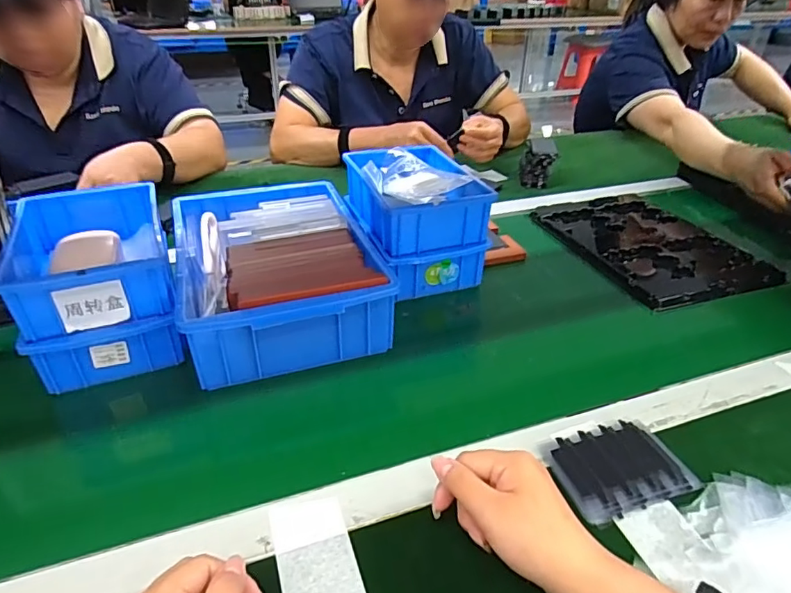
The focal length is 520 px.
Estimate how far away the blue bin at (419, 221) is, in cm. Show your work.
Edge pixels: (349, 198), (497, 198)
Actual span ≈ 18.6 cm
Span in pixels = 497 - 349 = 148 px
Depth = focal length × actual span / span in pixels = 520 × 18.6 / 148 = 65.4 cm
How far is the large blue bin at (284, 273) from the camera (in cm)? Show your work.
Edge pixels: (175, 286), (396, 286)
Actual span ≈ 25.4 cm
Span in pixels = 396 - 175 = 221 px
Depth = focal length × actual span / span in pixels = 520 × 25.4 / 221 = 59.8 cm
